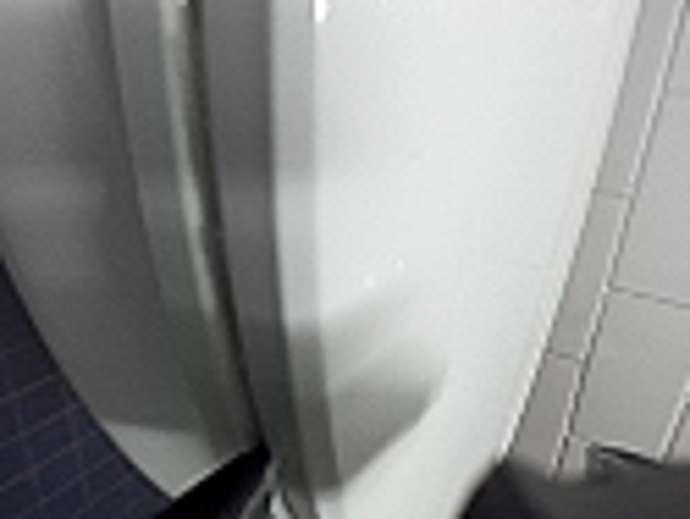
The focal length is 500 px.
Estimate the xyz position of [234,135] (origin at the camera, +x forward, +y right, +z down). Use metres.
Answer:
(0.086, -0.019, -0.021)

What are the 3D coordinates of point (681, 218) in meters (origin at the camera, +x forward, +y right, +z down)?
(0.419, 0.283, -0.035)

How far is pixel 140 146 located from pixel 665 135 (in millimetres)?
445

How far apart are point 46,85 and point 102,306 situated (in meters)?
0.054

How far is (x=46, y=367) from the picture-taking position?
0.537m

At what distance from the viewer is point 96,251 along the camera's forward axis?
0.380ft

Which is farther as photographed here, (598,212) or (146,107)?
(598,212)

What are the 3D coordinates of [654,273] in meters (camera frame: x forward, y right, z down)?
(0.440, 0.273, 0.012)

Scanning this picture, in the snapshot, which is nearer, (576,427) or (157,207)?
(157,207)

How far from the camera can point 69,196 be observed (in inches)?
4.33

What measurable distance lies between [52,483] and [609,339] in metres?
0.636

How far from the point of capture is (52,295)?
0.129 metres

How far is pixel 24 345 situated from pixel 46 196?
0.495 meters

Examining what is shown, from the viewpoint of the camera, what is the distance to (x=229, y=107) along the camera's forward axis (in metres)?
0.084

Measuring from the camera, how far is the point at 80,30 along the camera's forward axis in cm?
9.1

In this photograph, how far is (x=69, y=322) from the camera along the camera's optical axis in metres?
0.133

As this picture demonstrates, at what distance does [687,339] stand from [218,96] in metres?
0.490

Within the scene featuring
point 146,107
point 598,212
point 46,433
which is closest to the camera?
point 146,107

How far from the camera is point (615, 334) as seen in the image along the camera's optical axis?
47.1 centimetres

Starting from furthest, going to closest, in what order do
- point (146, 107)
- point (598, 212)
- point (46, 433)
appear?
point (46, 433) → point (598, 212) → point (146, 107)

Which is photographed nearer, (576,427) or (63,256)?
(63,256)

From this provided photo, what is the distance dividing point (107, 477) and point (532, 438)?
53.4 cm

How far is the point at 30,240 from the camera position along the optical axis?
12.0 cm
